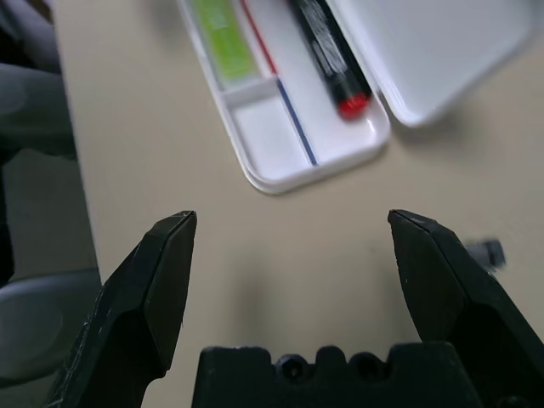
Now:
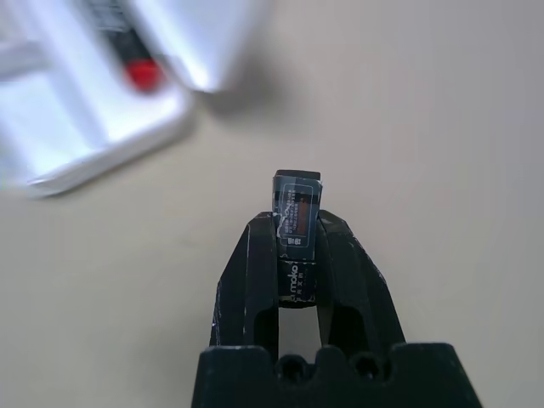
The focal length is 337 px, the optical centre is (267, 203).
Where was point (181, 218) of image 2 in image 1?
[369, 232]
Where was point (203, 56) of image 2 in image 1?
[415, 97]
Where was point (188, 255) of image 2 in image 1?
[371, 264]
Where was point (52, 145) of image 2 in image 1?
[277, 158]
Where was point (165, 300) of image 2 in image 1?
[349, 299]
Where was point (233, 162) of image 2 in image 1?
[418, 190]
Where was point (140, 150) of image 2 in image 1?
[341, 169]
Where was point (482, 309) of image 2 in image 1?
out of view
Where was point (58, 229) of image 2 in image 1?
[274, 224]
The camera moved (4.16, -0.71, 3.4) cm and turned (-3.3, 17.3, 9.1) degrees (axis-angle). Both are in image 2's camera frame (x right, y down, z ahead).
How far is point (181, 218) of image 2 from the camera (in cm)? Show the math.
Same point in image 1: (369, 232)
Lens distortion: small
Without the rotation = (369, 232) rotated by (3.3, -17.3, -9.1) degrees = (266, 204)
Parallax in x = 266 - 181 = 85 px
Pixels from centre = 266 - 267 = -1 px
Depth = (focal length × move right - pixels from centre × move ahead) / parallax = (337 × 4.16 - (-1) × 3.4) / 85 = (1401.92 - (-3.4)) / 85 = 1405.32 / 85 = 16.5 cm
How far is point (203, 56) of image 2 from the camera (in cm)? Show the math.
Same point in image 1: (415, 97)
Lens distortion: small
Without the rotation = (415, 97) rotated by (3.3, -17.3, -9.1) degrees = (288, 71)
Parallax in x = 288 - 203 = 85 px
Pixels from centre = 288 - 267 = 21 px
Depth = (focal length × move right - pixels from centre × move ahead) / parallax = (337 × 4.16 - 21 × 3.4) / 85 = (1401.92 - 71.4) / 85 = 1330.52 / 85 = 15.7 cm
